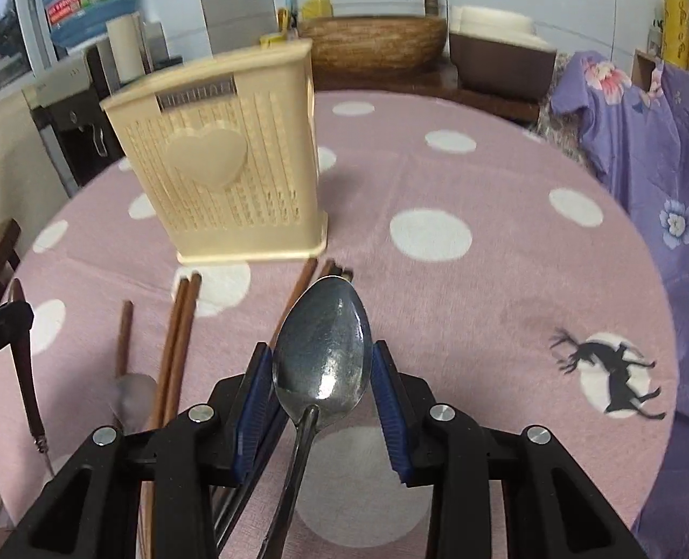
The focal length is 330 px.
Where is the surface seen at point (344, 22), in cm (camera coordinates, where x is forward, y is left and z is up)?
(53.8, -1.0, 53.3)

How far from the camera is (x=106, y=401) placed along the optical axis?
0.573 feet

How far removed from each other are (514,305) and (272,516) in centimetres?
20.3

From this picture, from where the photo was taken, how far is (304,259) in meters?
0.257

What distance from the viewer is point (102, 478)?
0.046 m

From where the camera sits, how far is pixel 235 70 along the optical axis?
14.7 cm

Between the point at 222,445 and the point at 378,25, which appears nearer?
the point at 222,445

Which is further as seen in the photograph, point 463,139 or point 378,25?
point 378,25

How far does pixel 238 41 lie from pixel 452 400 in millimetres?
1017

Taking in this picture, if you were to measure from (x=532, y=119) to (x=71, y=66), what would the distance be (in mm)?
1041

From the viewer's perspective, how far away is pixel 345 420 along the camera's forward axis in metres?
0.171

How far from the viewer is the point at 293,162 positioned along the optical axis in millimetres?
197

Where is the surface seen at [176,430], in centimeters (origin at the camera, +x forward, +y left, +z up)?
(6.7, 4.0, -3.7)

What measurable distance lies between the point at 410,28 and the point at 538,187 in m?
0.485

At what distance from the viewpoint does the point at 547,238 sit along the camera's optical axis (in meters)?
0.259

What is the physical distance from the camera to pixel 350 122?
0.451m

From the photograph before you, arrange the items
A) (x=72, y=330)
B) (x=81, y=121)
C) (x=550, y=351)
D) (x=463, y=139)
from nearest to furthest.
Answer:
(x=550, y=351)
(x=72, y=330)
(x=463, y=139)
(x=81, y=121)

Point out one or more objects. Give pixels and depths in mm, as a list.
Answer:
- steel spoon (320, 350): 118 mm
- pale spoon (132, 393): 178 mm
